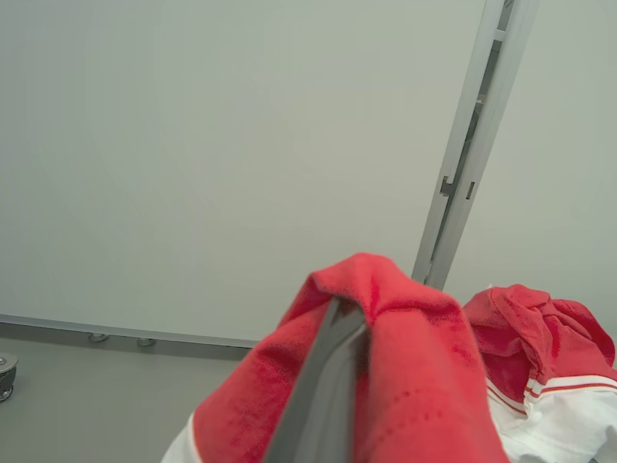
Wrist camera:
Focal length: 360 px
<question>Kindly provide the distance between the spot at pixel (616,47) and the spot at pixel (388,86). Answer in centimetres.</question>
<answer>40.4 cm.</answer>
<question>If I'm looking through this camera, how far away is the spot at pixel (155,311), in centimetres?</question>
<answer>77.8 cm.</answer>
<question>Identify the one closer to the camera: the spot at pixel (63,252) or the spot at pixel (616,47).</question>
<answer>The spot at pixel (616,47).</answer>
<question>How far back from the lens is the spot at pixel (188,7), in centimetres?</question>
<answer>56.9 cm.</answer>
<question>From the camera, how far is the spot at pixel (388,86), in centimetres?</question>
<answer>60.1 cm.</answer>
<question>need distance the spot at pixel (155,311) to the spot at pixel (266,131)
Answer in centimetres.</question>
<answer>43.9 cm.</answer>
<question>What's the as-the-crow-flies distance from the spot at pixel (188,7) to the spot at pixel (63,252), in centimetres?</question>
<answer>49.9 cm.</answer>
